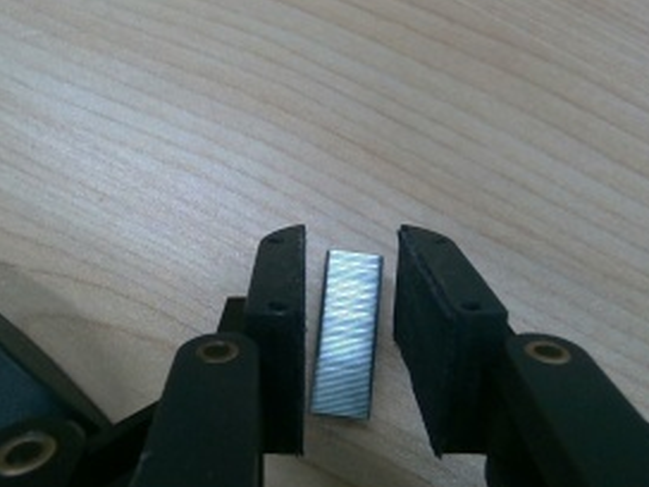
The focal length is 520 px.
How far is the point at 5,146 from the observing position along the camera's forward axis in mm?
129

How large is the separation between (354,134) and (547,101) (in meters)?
0.053

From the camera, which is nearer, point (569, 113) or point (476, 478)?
point (476, 478)

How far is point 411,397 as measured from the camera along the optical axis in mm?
118

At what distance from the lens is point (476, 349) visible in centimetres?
7.4

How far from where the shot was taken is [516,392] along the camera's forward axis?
2.60 inches

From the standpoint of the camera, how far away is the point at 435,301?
79 millimetres

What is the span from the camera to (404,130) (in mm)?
135

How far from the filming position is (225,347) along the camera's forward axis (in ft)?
0.234

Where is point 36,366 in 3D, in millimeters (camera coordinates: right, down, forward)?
(-59, 25, 105)

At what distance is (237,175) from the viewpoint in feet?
0.426

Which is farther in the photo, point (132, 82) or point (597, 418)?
point (132, 82)

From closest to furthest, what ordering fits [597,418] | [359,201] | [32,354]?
1. [597,418]
2. [32,354]
3. [359,201]

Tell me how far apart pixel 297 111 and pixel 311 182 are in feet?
0.067

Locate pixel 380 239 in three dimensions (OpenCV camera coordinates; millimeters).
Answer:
(14, -1, 127)

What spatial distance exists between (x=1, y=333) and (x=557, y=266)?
5.01 inches

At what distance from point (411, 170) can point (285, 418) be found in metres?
0.076

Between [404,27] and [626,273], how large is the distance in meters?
0.086

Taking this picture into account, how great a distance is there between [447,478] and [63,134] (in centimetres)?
12.4

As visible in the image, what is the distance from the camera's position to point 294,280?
3.23 inches

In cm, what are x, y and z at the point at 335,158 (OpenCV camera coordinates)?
(0.3, -2.2, 13.2)

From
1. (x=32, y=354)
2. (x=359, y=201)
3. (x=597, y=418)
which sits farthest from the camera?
(x=359, y=201)

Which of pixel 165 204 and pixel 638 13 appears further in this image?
pixel 638 13
